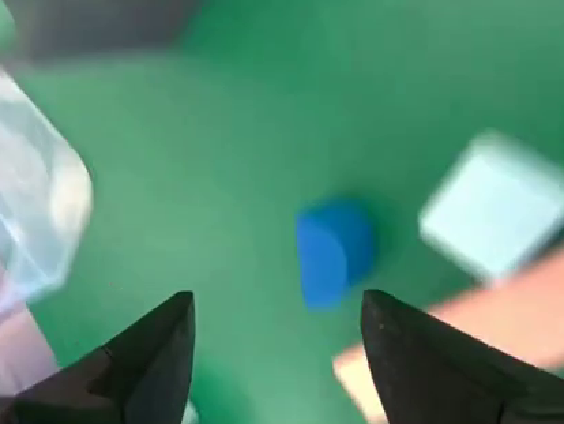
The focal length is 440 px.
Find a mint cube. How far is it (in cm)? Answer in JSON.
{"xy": [497, 205], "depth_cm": 13.8}
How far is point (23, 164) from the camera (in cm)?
26.4
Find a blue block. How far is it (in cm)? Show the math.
Position in the image: (334, 252)
Opposite edges: (331, 197), (342, 298)
Size in pixels = sqrt((342 - 331)^2 + (298 - 197)^2) = 102 px
True size: about 4.1 cm
Distance = focal length * true size / size in pixels = 440 * 4.1 / 102 = 17.7 cm
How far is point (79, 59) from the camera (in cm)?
18.3
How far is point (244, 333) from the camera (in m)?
0.239
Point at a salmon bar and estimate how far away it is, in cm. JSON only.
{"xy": [538, 312], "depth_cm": 13.1}
